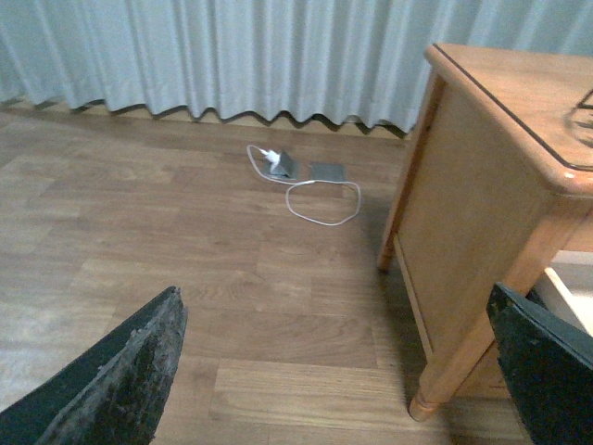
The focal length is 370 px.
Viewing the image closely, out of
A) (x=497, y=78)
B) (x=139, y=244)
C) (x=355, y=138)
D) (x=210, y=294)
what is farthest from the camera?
(x=355, y=138)

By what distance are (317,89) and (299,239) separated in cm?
78.8

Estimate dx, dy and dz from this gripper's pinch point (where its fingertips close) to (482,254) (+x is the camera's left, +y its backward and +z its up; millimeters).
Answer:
(-218, -347, -11)

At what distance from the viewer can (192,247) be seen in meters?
0.972

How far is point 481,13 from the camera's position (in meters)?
1.323

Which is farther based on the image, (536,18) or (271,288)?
(536,18)

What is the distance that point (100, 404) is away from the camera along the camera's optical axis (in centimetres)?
6.8

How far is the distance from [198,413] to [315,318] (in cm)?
30.6

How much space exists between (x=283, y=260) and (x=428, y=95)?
0.522m

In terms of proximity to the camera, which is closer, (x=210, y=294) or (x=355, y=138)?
(x=210, y=294)

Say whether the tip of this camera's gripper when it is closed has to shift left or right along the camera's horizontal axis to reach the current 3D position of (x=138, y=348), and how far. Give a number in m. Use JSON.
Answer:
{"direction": "left", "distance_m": 0.042}

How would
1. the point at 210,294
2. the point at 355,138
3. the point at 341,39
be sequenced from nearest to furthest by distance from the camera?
the point at 210,294
the point at 341,39
the point at 355,138

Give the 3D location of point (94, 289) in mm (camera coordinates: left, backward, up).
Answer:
(462, -839, -141)

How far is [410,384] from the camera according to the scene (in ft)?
2.323

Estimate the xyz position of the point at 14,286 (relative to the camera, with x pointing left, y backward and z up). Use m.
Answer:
(0.639, -0.830, -0.134)

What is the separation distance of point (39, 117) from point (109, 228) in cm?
88.9

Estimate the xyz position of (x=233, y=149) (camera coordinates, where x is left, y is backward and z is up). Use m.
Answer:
(0.240, -1.418, 0.299)

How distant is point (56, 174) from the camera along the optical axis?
1.188 meters

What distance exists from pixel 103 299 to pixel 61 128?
0.980m

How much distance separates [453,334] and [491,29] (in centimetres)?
133.3

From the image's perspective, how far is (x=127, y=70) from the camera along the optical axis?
1.457 m

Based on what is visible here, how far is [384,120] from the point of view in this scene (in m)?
1.637

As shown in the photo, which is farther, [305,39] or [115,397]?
[305,39]

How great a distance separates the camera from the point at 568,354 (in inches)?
2.87

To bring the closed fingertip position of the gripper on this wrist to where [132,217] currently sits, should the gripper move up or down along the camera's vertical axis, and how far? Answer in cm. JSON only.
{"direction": "up", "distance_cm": 5.1}

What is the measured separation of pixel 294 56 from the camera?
143.5cm

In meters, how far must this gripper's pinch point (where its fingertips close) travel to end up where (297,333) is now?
0.715
